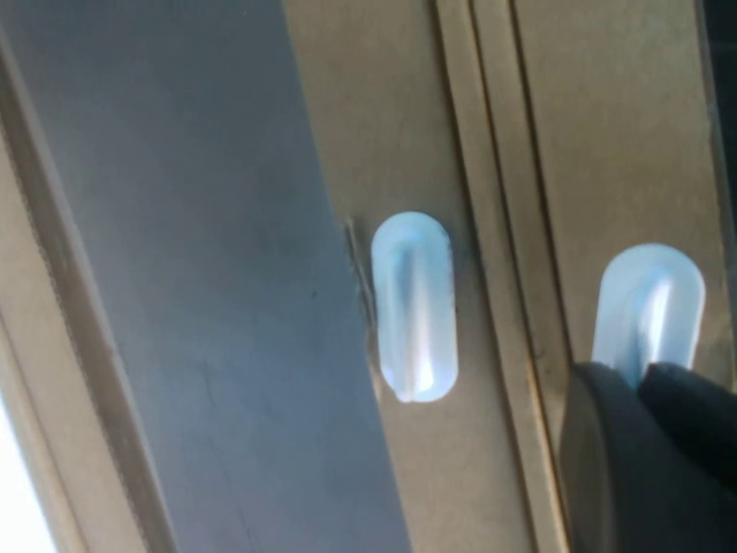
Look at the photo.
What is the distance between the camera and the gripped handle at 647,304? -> 11.9 cm.
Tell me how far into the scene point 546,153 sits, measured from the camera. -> 12.8 cm.
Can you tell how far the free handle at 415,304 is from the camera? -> 14.1 cm.
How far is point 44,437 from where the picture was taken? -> 19.4 cm.
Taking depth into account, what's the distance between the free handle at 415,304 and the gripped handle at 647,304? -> 4.3 cm.
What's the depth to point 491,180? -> 13.4 cm.
